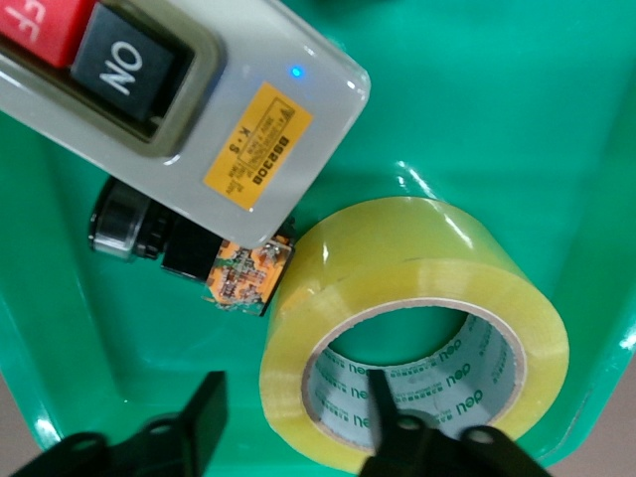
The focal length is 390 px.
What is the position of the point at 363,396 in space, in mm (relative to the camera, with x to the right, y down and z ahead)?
(20, 72, 181)

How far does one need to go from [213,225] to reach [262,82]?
1.52 inches

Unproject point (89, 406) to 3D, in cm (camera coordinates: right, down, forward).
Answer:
(-11.3, 8.0, 18.6)

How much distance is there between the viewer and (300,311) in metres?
0.123

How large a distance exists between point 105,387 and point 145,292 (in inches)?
2.41

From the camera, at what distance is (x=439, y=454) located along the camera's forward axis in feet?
0.348

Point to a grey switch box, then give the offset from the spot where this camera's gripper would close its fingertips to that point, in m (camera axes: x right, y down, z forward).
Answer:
[174,94], offset (-0.023, -0.096, -0.077)

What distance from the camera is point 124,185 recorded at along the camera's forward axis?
120 millimetres

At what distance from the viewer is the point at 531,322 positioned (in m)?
0.126

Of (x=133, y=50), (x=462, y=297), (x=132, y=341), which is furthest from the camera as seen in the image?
(x=132, y=341)

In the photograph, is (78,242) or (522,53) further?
(78,242)

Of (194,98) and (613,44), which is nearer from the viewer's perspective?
(194,98)

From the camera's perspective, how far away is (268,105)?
0.296 ft

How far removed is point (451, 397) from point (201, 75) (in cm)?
16.2

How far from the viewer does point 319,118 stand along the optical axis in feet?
0.304

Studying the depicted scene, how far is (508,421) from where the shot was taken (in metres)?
0.151

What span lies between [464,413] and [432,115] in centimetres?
12.3

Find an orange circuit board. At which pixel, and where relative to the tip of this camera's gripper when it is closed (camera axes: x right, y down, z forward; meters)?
(190, 253), offset (-0.034, -0.058, -0.033)

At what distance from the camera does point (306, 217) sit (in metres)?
0.157
